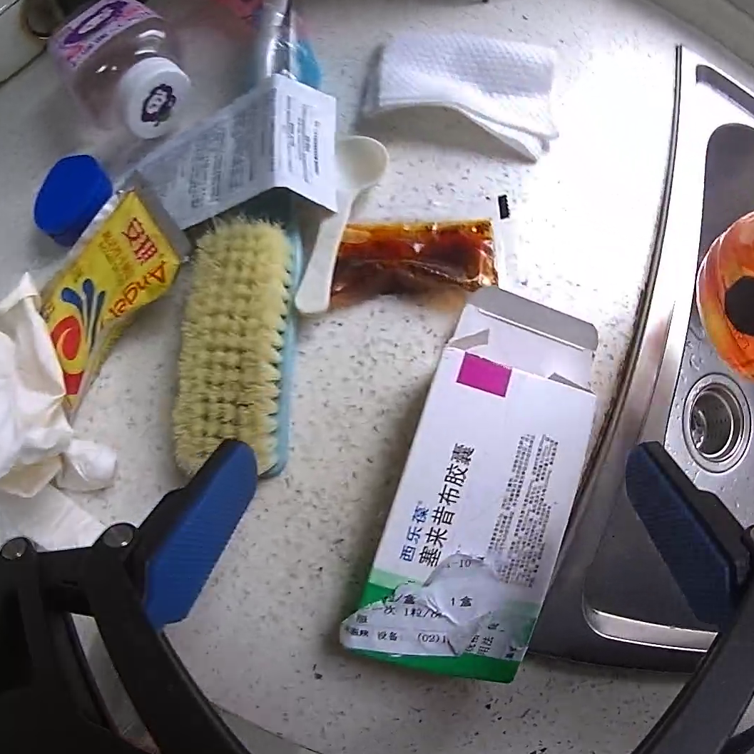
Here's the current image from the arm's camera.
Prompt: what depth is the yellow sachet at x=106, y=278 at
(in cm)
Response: The depth is 14.4 cm.

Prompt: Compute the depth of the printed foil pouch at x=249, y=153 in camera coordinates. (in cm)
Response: 15.3 cm.

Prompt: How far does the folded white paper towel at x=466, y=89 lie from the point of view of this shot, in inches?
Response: Depth: 7.6 in.

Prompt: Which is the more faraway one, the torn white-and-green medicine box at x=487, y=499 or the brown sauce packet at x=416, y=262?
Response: The farther one is the brown sauce packet.

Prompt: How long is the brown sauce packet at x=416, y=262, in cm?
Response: It's 6.2 cm long.

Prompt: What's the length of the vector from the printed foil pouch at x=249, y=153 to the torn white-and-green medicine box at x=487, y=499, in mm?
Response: Straight line: 153 mm.

